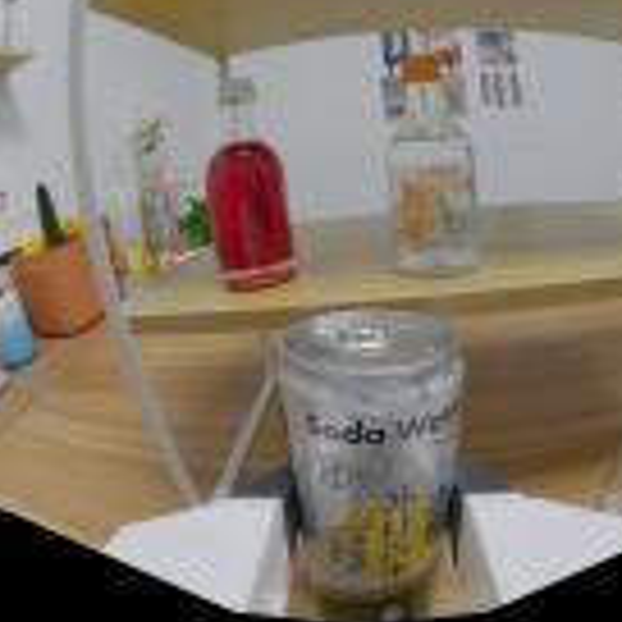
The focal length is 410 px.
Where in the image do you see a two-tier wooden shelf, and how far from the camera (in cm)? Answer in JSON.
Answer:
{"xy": [537, 262], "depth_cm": 16.4}

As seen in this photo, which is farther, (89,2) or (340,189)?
(340,189)

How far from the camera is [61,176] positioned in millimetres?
956

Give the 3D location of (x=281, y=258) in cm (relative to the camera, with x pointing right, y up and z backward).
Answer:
(-1.4, 2.4, -18.7)

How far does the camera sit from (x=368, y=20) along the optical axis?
0.777 ft

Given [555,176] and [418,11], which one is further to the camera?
[555,176]

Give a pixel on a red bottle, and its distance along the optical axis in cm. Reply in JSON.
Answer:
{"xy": [249, 212], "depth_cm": 17.2}

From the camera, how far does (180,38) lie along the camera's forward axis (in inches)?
8.70

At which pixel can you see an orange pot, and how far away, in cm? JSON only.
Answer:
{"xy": [61, 285], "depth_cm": 55.8}

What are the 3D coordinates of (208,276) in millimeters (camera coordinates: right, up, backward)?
(-59, 18, -222)

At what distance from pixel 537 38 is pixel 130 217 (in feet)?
6.636

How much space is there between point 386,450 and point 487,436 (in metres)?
0.228

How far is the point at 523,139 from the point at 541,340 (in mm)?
1729

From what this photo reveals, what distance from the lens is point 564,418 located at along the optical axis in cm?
26.9

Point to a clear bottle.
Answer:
(432, 189)

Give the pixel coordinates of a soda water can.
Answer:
(372, 464)

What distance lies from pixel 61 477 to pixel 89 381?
18.5cm

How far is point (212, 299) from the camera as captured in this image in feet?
0.602

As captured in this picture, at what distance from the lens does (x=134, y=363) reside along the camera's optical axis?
187 millimetres

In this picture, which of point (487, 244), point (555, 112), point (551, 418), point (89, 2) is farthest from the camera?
point (555, 112)

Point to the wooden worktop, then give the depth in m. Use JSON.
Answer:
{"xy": [80, 464], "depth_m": 0.301}

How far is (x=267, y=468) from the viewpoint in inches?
11.48

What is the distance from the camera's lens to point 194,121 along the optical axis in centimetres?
177.3
